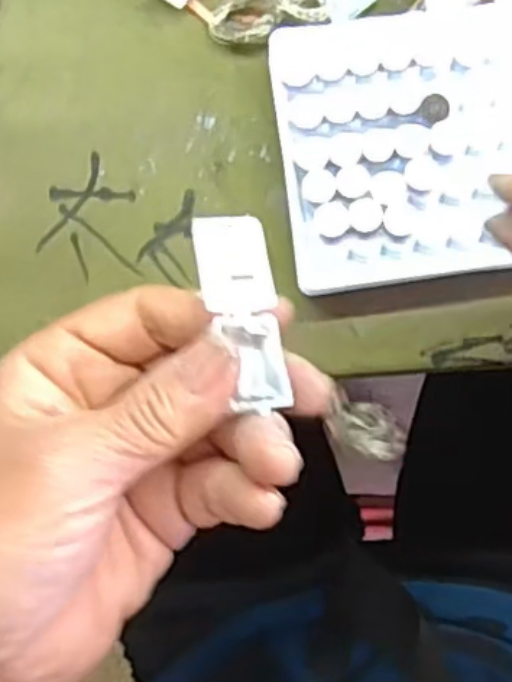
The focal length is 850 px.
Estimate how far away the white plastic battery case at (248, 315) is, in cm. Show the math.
Opposite edges: (222, 217), (265, 414)
Physical span ~ 5.7 cm
Apparent span = sqrt((265 - 222)**2 + (414 - 217)**2) = 202 px
Depth = focal length * physical span / apparent span = 850 * 5.7 / 202 = 24.0 cm
